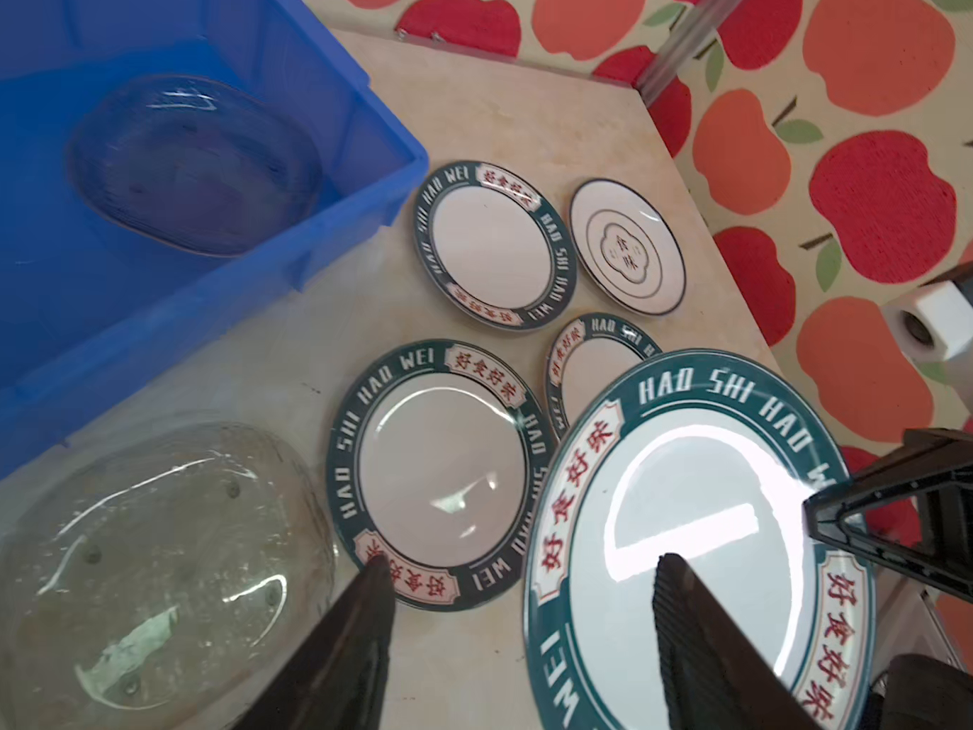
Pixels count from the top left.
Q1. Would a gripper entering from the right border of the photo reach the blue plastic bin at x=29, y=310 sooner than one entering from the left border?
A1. No

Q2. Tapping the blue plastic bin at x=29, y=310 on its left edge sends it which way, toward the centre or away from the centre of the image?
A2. Toward the centre

